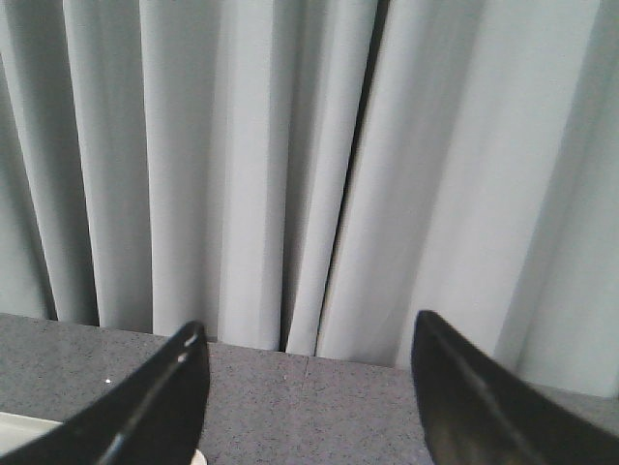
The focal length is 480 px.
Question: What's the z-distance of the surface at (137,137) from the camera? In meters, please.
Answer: Depth: 0.613m.

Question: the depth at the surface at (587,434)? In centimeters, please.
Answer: Roughly 6.5cm.

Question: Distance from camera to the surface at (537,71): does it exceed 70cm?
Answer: no

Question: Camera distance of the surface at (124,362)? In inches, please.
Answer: The depth is 25.1in.

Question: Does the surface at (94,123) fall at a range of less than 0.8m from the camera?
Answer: yes

